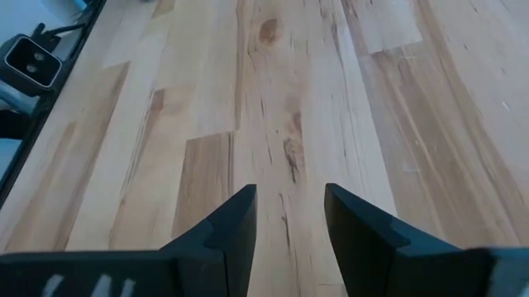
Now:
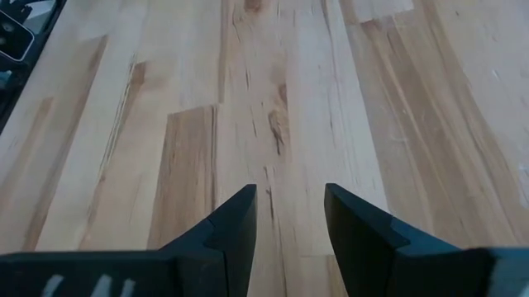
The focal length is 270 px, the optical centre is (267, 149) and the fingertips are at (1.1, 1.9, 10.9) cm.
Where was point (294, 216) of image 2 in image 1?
[310, 243]
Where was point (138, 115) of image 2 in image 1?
[157, 140]
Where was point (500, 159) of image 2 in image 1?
[514, 192]
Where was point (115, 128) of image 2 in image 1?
[135, 153]
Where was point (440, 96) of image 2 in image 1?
[451, 128]
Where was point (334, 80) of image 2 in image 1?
[346, 110]
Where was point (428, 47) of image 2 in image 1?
[438, 78]
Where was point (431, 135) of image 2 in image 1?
[443, 166]
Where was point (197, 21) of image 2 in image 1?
[214, 51]
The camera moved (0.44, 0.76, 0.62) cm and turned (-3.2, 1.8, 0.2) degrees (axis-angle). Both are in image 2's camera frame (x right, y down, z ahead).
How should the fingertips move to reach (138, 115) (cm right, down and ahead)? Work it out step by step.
Same point in image 1: (157, 140)
Lens distortion: small, but the point shifts too little to triangulate reliably
Depth by eye: about 20.2 cm
Right of the camera = (x - centre x) * depth / focal length = (138 - 267) * 20.2 / 270 = -9.7 cm
Down from the camera = (y - centre y) * depth / focal length = (115 - 149) * 20.2 / 270 = -2.5 cm
From the fingertips = (right, down, depth) - fingertips = (-9.7, -2.5, 20.2) - (1.1, 1.9, 10.9) = (-10.8, -4.4, 9.3) cm
Would closing now pinch that exact spot? no
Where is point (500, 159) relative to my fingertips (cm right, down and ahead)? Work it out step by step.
Same point in image 1: (514, 192)
Lens distortion: small
Corrected for the turn = (514, 192) rotated by (3.2, -1.8, -0.2) degrees = (497, 175)
Disparity in y = 175 - 159 = 16 px
Pixels from centre = 175 - 149 = 26 px
Depth = (focal length * move down - pixels from centre * move ahead) / disparity = (270 * 0.76 - 26 * 0.62) / 16 = (205.2 - 16.12) / 16 = 189.08 / 16 = 11.8 cm
Right of the camera: about 10.4 cm
Down from the camera: about 0.5 cm
From the fingertips = (right, down, depth) - fingertips = (10.4, 0.5, 11.8) - (1.1, 1.9, 10.9) = (9.3, -1.4, 0.9) cm
Would closing now pinch that exact spot? no
